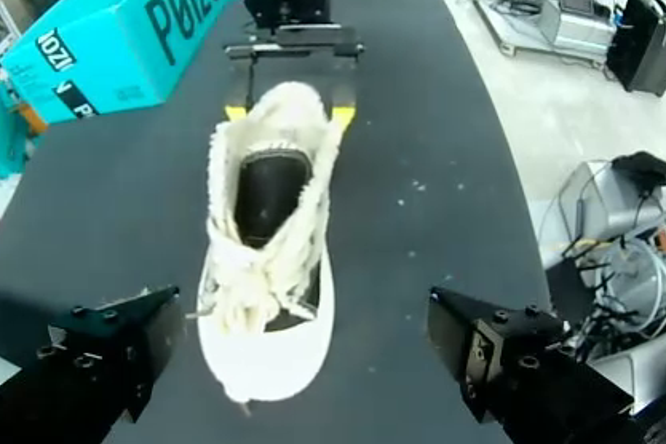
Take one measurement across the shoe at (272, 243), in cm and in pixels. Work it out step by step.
Actual span ≈ 7.0 cm
Edge pixels: (209, 240), (325, 246)
Apparent span = √((325 - 209)² + (246 - 240)²) = 116 px
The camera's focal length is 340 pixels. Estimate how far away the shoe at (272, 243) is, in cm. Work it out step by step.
Depth = focal length × actual span / apparent span = 340 × 7.0 / 116 = 20.5 cm
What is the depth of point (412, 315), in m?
0.227
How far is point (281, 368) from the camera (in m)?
0.189
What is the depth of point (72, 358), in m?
0.051
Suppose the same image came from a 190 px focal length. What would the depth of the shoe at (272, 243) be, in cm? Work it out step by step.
Depth = focal length × actual span / apparent span = 190 × 7.0 / 116 = 11.5 cm
